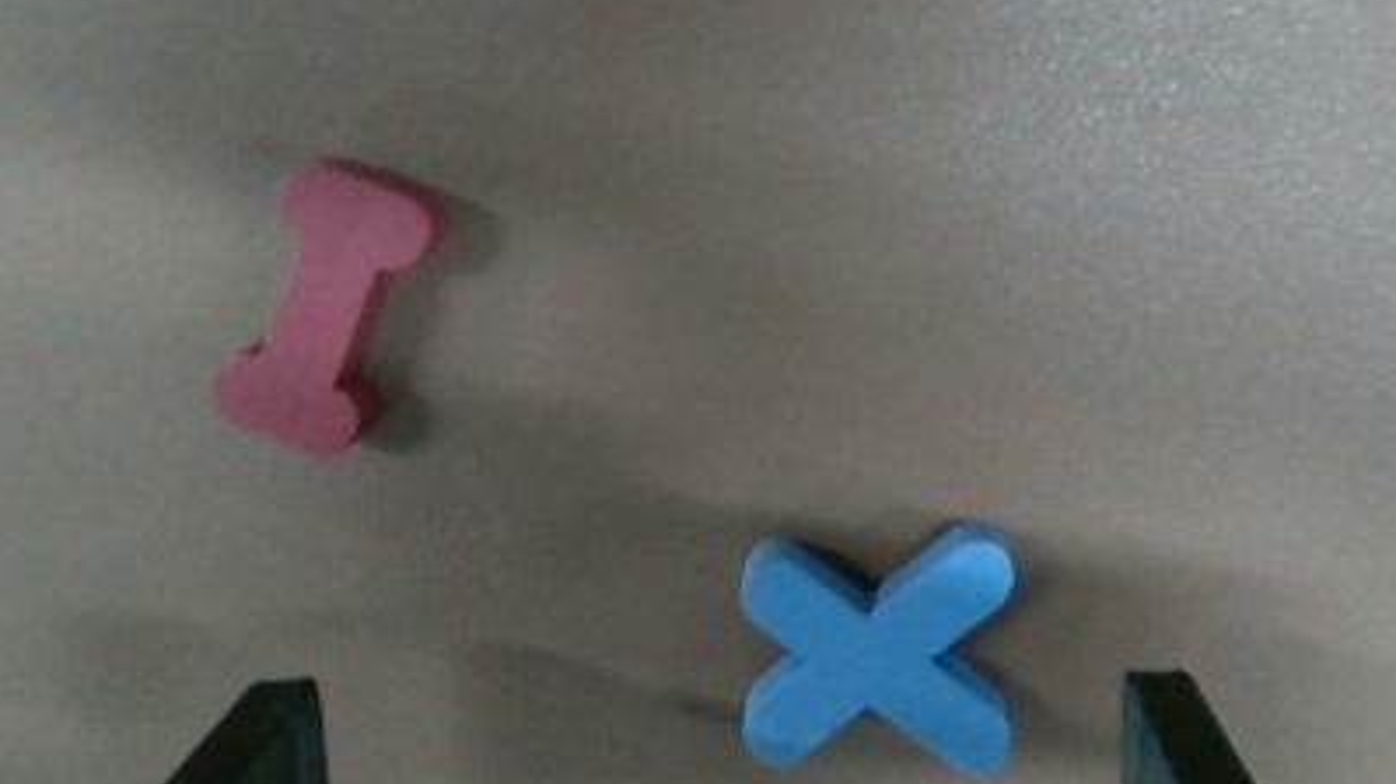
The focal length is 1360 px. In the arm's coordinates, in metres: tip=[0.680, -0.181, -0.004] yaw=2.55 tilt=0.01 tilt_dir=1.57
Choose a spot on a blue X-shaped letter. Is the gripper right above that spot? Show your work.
Blue X-shaped letter: at (865, 649)
Going straight down, the gripper lands at: (727, 694)
Offset right in the picture ≈ 0.016 m
Offset up in the picture ≈ 0.010 m
Picture right, in the arm's axes = (cos(yaw), sin(yaw)) = (cos(2.55), sin(2.55)) = (-0.830, 0.558)
Picture up, in the arm's axes = (-sin(yaw), cos(yaw)) = (-0.558, -0.830)
Move = offset right × picture right + offset up × picture up = 0.016 × (-0.830, 0.558) + 0.010 × (-0.558, -0.830) = (-0.019, 0.001) m
Target = tip + move = (0.680, -0.181) + (-0.019, 0.001) = (0.661, -0.180) m
Length of the move = √((-0.019)² + 0.001²) = 0.019 m
Lined up (within 0.02 m)? 0.019 < 0.02, so yes
